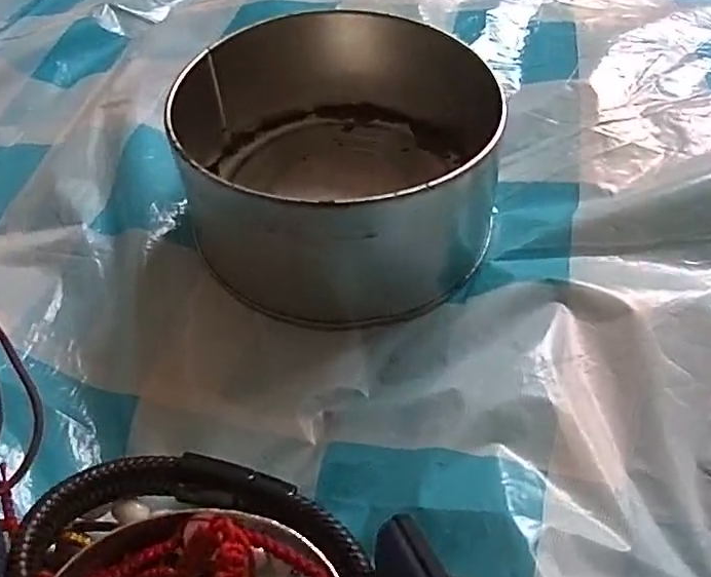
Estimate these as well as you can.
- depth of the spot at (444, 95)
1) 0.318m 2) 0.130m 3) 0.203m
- 3
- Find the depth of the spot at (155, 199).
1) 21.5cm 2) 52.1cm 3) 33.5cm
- 1
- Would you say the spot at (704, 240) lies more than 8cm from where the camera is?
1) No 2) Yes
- 2
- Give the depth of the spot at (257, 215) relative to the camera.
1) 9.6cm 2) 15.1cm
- 2
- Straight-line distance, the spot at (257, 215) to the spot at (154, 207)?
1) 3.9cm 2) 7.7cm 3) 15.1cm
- 2
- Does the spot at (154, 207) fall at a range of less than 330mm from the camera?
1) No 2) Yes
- 2
